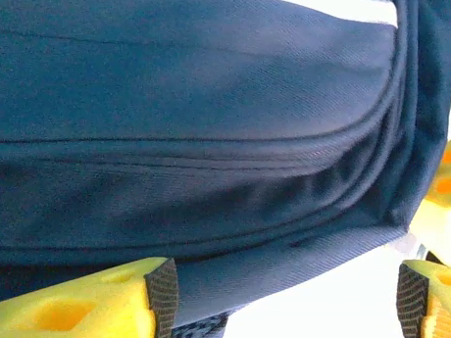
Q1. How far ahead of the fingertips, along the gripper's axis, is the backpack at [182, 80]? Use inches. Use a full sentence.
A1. The forward distance from the fingertips along the tool axis to the backpack at [182, 80] is 1.8 in.

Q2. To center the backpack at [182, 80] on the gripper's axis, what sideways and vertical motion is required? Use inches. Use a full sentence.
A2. The sideways and vertical offset from the gripper's axis to the backpack at [182, 80] is 1.3 in left and 1.4 in up.

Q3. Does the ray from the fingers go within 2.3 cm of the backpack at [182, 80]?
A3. No.

